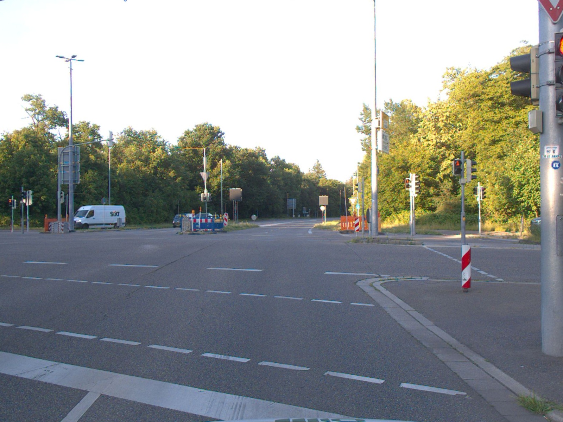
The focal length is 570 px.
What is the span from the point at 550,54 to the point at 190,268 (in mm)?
10536

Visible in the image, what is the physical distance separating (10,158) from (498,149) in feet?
197

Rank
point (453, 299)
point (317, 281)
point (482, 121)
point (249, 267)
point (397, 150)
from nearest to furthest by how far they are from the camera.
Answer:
point (453, 299)
point (317, 281)
point (249, 267)
point (482, 121)
point (397, 150)

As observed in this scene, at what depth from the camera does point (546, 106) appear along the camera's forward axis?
5.89 m

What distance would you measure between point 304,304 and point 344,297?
950mm

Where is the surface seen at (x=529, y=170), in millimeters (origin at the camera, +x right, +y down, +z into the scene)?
(18030, -2845, 40942)

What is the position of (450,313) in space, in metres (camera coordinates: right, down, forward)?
(2.46, 1.42, 8.23)

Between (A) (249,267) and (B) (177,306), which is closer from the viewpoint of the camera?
(B) (177,306)

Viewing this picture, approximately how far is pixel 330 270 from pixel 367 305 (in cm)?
474

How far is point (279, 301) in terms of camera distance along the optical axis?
364 inches

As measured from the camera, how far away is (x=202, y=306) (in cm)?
880

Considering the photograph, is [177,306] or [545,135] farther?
[177,306]

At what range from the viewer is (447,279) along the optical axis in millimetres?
11921

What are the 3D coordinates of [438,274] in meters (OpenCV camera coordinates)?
(3.52, 1.35, 12.68)

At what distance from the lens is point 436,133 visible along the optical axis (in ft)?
214

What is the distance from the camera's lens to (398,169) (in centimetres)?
6077

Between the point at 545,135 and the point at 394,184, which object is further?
the point at 394,184

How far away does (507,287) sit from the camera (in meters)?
10.5

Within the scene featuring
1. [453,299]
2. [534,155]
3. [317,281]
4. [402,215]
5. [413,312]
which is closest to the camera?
[413,312]

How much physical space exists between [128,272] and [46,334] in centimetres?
694

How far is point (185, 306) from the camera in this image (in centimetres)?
883

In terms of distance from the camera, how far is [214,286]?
36.2ft

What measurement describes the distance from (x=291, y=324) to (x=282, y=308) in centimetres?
105
